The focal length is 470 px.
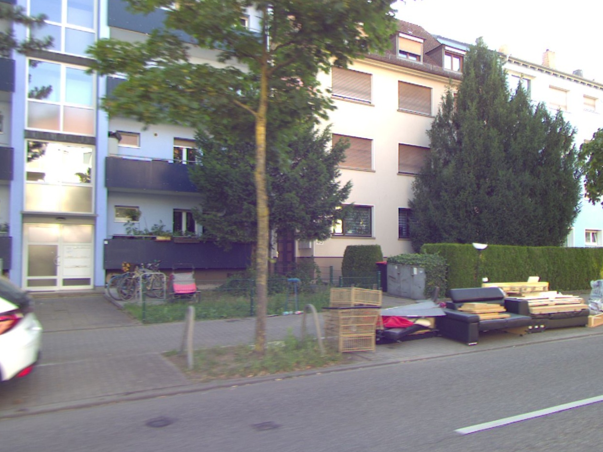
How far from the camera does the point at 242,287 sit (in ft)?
49.9

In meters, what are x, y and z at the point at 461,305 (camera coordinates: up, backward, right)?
(-1.42, -8.74, 2.98)

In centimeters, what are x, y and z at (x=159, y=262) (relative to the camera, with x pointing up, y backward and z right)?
(-127, -1731, -517)

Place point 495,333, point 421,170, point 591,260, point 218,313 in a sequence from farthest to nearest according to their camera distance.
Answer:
point 421,170 > point 591,260 > point 218,313 > point 495,333

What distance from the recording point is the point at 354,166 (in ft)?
71.0

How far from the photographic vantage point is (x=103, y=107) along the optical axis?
5.92 metres

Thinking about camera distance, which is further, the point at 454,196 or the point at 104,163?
the point at 454,196

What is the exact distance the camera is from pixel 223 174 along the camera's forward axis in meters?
13.5

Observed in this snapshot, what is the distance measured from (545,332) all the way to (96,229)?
14.0 metres

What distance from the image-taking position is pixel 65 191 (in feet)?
55.9

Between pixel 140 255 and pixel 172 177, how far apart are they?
118 inches

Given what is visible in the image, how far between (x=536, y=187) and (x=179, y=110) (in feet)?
56.5

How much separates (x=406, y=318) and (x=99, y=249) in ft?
39.3

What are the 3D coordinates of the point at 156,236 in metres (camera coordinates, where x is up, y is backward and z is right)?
(-0.36, -17.16, -5.22)

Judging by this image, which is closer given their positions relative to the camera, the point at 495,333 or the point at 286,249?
the point at 495,333

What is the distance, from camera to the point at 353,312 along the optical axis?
7776mm

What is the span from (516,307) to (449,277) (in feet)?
17.7

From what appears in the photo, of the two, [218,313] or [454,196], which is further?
[454,196]

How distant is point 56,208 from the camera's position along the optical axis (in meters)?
16.9

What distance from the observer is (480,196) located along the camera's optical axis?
18715 millimetres

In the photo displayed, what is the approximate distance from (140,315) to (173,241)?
7.55 metres

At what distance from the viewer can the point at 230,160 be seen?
14.5 meters

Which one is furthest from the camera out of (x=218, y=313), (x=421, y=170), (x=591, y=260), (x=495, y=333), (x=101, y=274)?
(x=421, y=170)
